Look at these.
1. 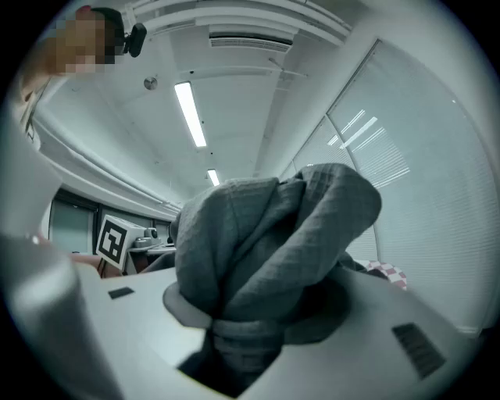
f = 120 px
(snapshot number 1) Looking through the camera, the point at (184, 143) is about two hundred thirty-seven centimetres away.
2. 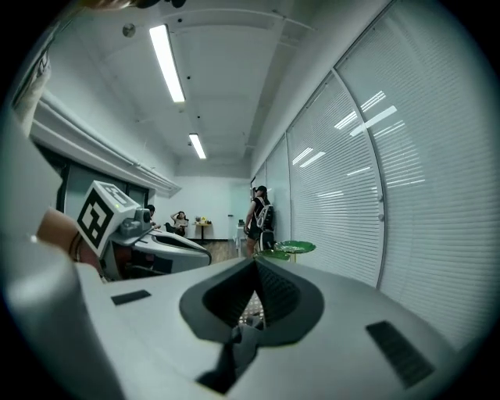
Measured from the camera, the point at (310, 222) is one hundred thirteen centimetres away.
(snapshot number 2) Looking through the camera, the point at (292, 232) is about one hundred forty-seven centimetres away.
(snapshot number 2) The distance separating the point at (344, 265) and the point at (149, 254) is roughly one hundred six centimetres.
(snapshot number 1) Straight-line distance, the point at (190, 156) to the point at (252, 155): one hundred eighty centimetres.
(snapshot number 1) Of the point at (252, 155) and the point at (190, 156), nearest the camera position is the point at (190, 156).
